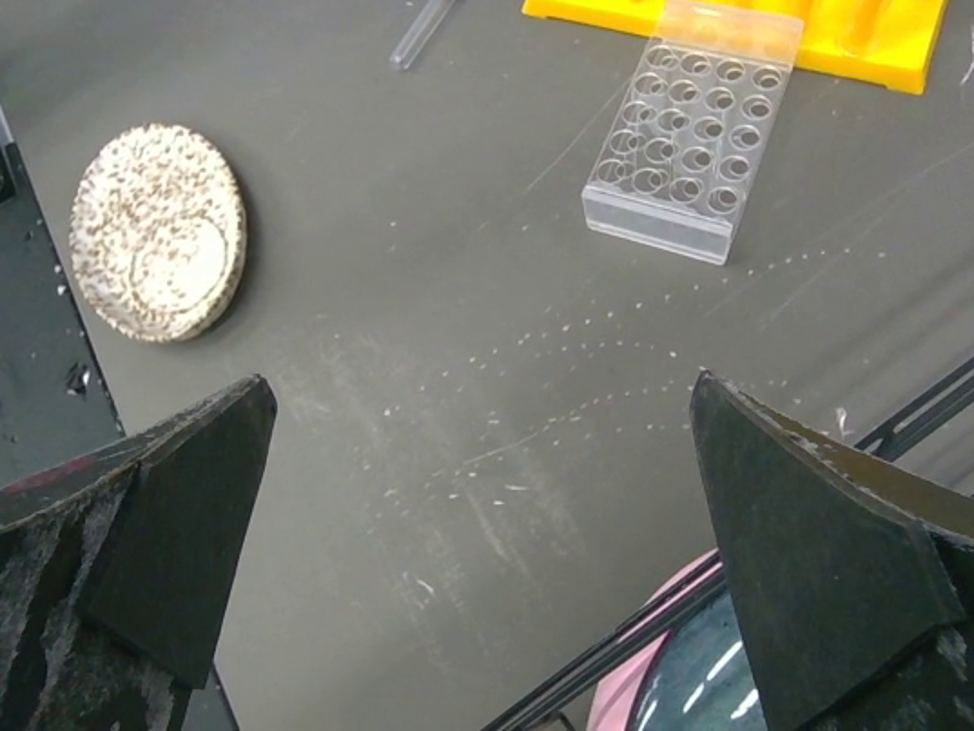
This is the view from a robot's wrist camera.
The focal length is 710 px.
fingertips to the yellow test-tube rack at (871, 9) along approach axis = 26.2 centimeters
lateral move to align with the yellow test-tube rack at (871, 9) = right by 19.4 centimeters
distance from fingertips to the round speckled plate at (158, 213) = 37.4 centimeters
